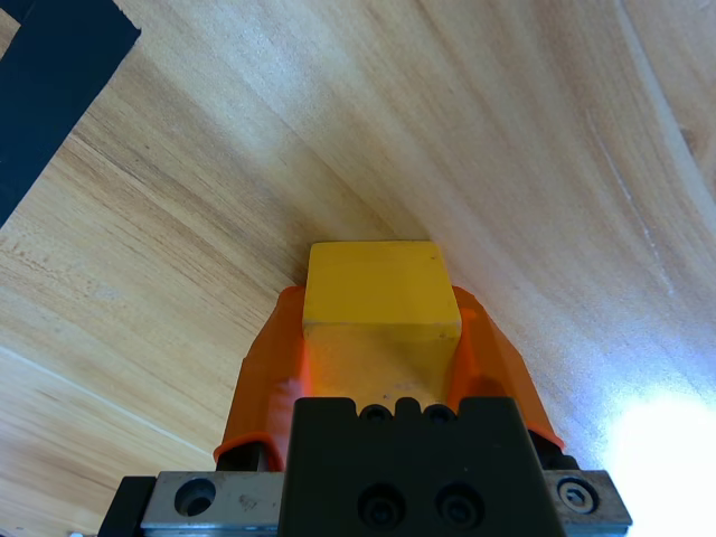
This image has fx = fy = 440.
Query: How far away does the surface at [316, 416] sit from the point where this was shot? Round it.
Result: 0.08 m
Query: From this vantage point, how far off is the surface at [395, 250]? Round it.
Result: 0.13 m
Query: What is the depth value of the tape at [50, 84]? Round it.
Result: 0.11 m
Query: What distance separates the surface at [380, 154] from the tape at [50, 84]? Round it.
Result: 0.09 m
